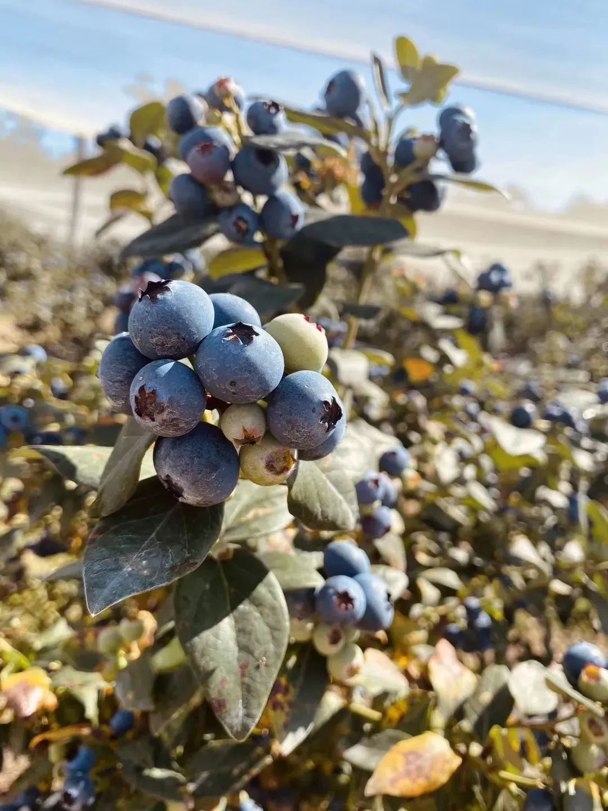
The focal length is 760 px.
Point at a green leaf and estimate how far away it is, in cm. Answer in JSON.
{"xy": [233, 635], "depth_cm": 17.8}
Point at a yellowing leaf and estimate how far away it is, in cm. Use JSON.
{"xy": [414, 767], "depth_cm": 21.1}
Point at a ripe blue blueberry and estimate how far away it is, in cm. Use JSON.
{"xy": [240, 363], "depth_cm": 13.8}
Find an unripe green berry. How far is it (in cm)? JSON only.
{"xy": [299, 341], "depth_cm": 15.4}
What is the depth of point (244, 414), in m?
0.147
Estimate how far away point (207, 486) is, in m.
0.145
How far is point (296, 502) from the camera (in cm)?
16.9
